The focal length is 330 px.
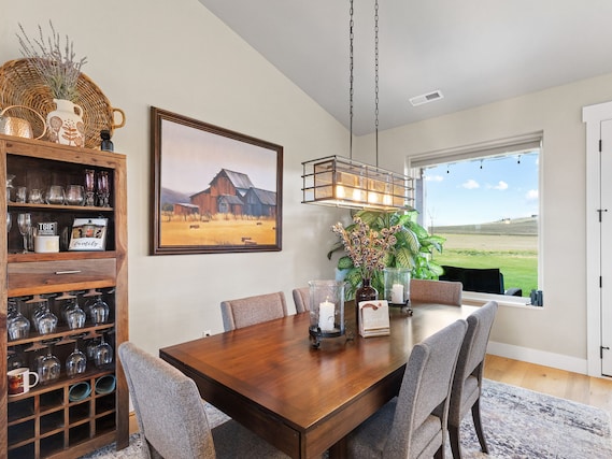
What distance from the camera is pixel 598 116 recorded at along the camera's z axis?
279 centimetres

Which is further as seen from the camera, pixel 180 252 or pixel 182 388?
pixel 180 252

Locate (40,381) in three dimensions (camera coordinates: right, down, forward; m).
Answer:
(-1.45, 0.83, 1.85)

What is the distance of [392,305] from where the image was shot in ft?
7.60

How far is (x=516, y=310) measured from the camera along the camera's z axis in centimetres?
327

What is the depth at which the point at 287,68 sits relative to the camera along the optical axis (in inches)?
135

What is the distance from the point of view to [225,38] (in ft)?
9.82

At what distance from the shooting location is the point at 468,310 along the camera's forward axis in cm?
235

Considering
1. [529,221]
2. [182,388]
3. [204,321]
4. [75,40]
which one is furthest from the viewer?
[529,221]

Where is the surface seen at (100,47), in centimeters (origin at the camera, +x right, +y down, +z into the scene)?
(-140, -124, 229)

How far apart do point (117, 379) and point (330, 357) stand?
1.41m

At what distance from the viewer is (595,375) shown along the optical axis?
2831 millimetres

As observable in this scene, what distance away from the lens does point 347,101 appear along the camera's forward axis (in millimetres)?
3764

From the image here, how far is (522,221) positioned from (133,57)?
153 inches

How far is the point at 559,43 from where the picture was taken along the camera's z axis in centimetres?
255

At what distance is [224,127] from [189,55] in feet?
2.01

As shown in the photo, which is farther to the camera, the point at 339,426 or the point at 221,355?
the point at 221,355

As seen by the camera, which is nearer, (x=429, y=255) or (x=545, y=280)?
(x=545, y=280)

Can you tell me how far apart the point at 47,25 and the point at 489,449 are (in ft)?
12.4

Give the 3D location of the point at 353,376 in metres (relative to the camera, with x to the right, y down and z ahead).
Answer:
(0.18, 0.56, 1.24)

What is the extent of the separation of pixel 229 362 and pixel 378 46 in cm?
283

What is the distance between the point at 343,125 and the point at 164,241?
2.76 metres

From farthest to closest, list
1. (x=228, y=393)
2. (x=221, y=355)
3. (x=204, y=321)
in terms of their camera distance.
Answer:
1. (x=204, y=321)
2. (x=221, y=355)
3. (x=228, y=393)
